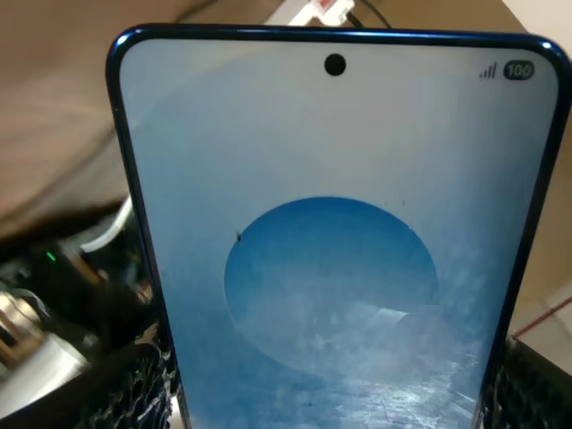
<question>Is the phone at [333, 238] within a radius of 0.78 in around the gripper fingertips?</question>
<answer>no</answer>
